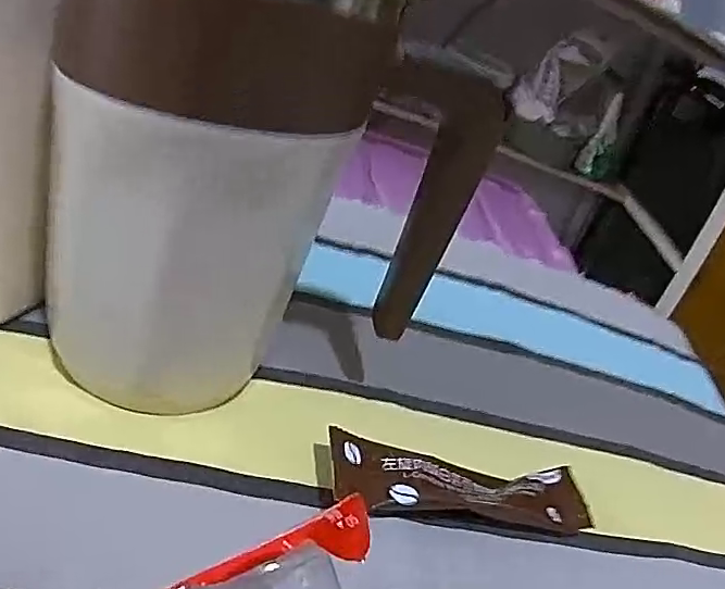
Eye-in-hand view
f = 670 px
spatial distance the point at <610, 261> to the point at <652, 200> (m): 0.16
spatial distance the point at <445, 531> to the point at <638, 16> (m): 0.87
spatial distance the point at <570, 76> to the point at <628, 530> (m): 0.94
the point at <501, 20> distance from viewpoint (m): 1.18
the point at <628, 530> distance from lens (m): 0.23
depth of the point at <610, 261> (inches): 49
